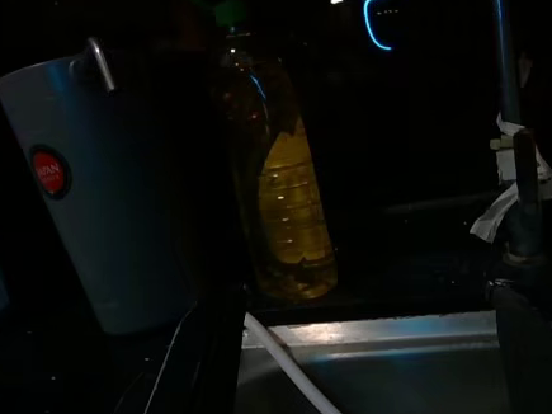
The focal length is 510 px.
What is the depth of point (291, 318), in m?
0.456
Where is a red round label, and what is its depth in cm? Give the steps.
Position in the image: (52, 173)
Endpoints: (41, 151), (62, 193)
Size in pixels = sqrt((62 - 41)^2 + (193 - 151)^2) = 47 px
Real size: about 3.8 cm
Depth = focal length * real size / size in pixels = 510 * 3.8 / 47 = 41.2 cm
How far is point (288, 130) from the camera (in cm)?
43.7
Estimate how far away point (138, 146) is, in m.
0.435
